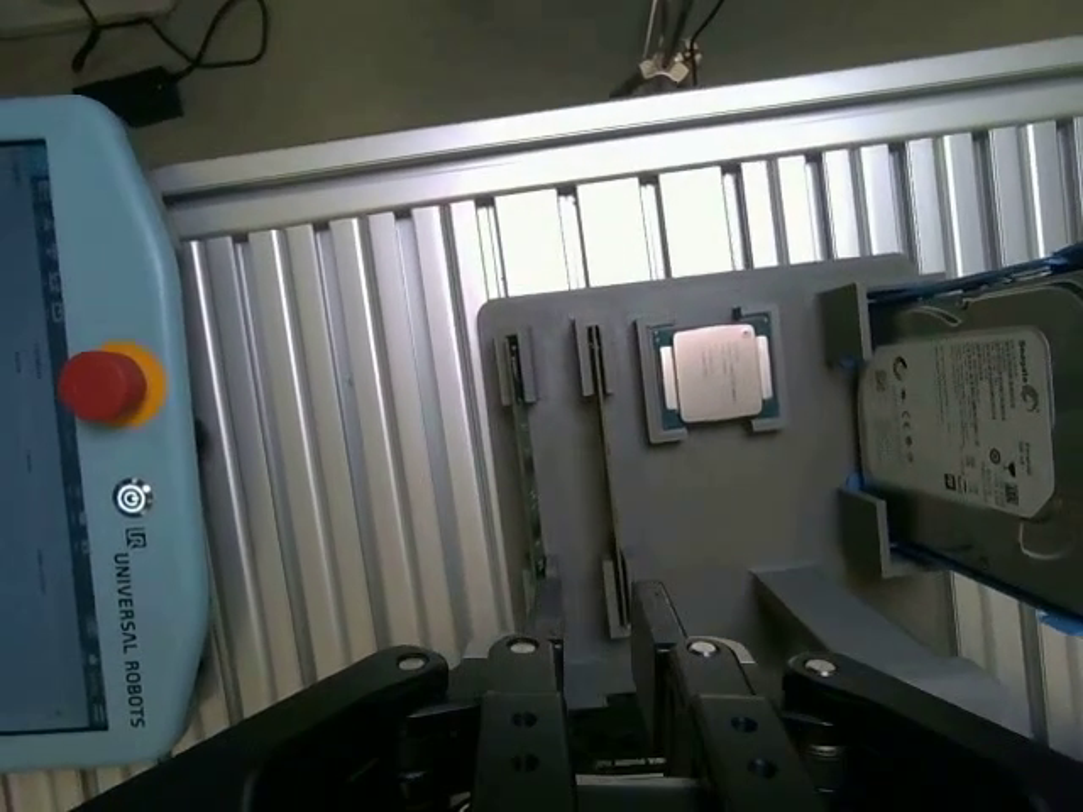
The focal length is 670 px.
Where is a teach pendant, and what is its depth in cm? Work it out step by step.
Location: (85, 425)
Opposite edges: (104, 107), (104, 765)
Size in the image = 765 − 107 = 658 px
True size ≈ 29.2 cm
Depth = focal length × true size ÷ size in the image = 670 × 29.2 ÷ 658 = 29.7 cm
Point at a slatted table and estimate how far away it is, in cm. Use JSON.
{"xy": [340, 425], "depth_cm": 33.0}
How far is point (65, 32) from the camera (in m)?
1.176
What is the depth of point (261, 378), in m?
0.332
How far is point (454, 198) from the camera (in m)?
0.324
